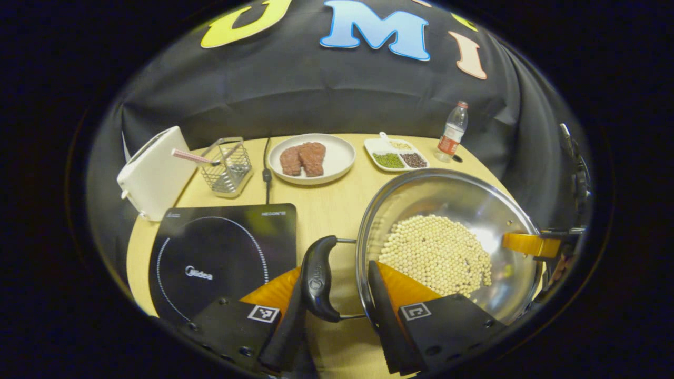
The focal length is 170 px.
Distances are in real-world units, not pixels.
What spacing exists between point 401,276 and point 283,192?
291 mm

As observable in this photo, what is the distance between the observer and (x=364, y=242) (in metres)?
0.137

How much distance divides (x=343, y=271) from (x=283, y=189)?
225 millimetres

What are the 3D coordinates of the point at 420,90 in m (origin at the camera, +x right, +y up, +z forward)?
(0.294, 0.399, 0.423)

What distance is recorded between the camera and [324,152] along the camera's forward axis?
43.5 cm

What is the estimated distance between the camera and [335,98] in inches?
17.60

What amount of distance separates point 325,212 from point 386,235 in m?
0.132

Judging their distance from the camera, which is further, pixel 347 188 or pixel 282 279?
pixel 347 188

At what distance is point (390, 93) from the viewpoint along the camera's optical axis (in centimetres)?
43.9

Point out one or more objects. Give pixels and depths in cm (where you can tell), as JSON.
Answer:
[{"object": "white toaster", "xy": [152, 173]}, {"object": "black induction cooktop", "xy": [221, 247], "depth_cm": 18.1}, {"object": "steel pot", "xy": [448, 195], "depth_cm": 22.6}, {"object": "wire basket", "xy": [226, 168]}, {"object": "power cord", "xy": [267, 173]}]

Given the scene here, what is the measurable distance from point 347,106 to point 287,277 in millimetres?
532

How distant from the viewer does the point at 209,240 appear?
0.187m

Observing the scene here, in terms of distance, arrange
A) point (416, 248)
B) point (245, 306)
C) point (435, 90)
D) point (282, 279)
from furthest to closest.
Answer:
1. point (435, 90)
2. point (416, 248)
3. point (282, 279)
4. point (245, 306)

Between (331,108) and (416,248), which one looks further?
(331,108)

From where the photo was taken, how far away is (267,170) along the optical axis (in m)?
0.339

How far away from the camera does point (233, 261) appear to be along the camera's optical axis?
169 mm

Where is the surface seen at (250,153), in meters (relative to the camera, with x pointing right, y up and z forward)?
(-0.258, 0.130, 0.450)

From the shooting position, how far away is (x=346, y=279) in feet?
0.681
